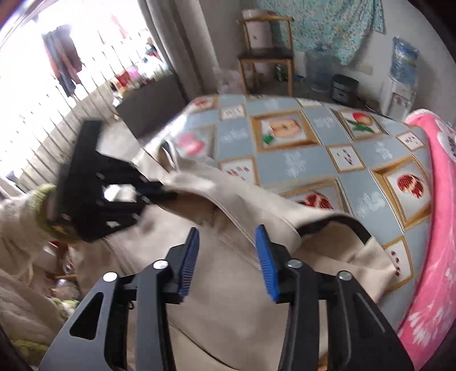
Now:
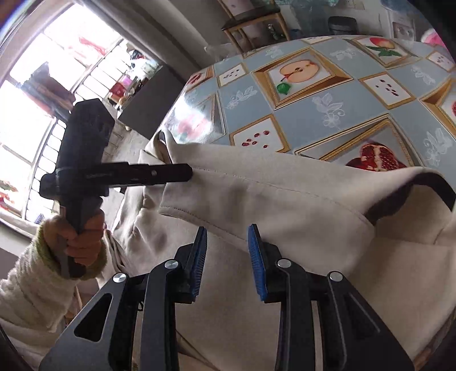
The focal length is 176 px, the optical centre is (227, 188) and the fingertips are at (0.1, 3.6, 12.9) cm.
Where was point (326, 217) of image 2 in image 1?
[271, 226]
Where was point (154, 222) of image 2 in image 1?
[146, 211]
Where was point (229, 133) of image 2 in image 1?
[218, 160]
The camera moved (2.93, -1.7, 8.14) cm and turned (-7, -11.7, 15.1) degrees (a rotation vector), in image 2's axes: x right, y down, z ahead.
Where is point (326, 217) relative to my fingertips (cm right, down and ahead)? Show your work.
Same point in image 1: (271, 226)
Lens distortion: too large to triangulate
Estimated depth ≈ 11.2 cm
Right of the camera ≈ 7.2 cm
Down from the camera ≈ 2.1 cm
From the fingertips = (right, down, depth) − fingertips = (7.2, 2.1, 11.2) − (0.1, 3.6, 12.9) = (7.1, -1.5, -1.7) cm
Between the fingers? no
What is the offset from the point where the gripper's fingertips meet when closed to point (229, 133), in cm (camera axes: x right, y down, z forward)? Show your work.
Same point in image 1: (218, 160)
Lens distortion: small
Without the rotation = (218, 160) rotated by (7, 11.7, -15.1) degrees = (244, 136)
Disparity in x = 244 − 229 = 15 px
Pixels from centre = 244 − 227 = 17 px
Depth = (focal length × move right − pixels from centre × move ahead) ÷ disparity = (176 × 2.93 − 17 × 8.14) ÷ 15 = (515.68 − 138.38) ÷ 15 = 377.3 ÷ 15 = 25.2 cm
Right of the camera ≈ 0.3 cm
Down from the camera ≈ -8.2 cm
From the fingertips = (right, down, depth) − fingertips = (0.3, -8.2, 25.2) − (0.1, 3.6, 12.9) = (0.2, -11.8, 12.3) cm
Between the fingers? no
